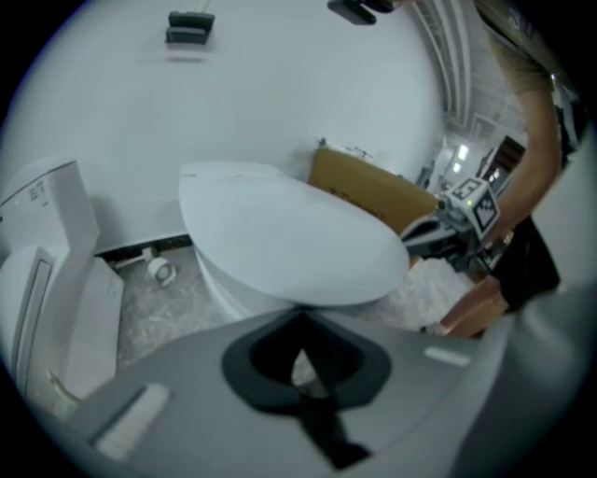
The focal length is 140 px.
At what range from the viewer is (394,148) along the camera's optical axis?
1.315m

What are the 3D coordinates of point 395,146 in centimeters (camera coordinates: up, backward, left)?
(112.2, -130.0, -114.0)

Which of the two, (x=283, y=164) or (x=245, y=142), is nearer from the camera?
(x=245, y=142)

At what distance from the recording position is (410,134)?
1319 mm

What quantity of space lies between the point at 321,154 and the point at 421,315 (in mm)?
1323

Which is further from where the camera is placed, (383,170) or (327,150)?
(327,150)

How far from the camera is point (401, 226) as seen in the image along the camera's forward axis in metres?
0.529

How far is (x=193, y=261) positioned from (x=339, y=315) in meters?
0.860

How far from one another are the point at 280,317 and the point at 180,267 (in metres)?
0.834

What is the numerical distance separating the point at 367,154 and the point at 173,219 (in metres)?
1.437

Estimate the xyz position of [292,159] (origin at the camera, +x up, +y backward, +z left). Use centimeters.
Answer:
(50.2, -80.1, 5.1)

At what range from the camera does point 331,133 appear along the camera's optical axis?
0.812 metres

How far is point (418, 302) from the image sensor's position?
2.810 feet

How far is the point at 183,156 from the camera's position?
46.6 cm

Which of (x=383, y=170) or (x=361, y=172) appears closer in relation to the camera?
(x=383, y=170)

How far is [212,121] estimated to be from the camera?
0.448m

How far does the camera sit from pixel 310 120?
2.250 feet
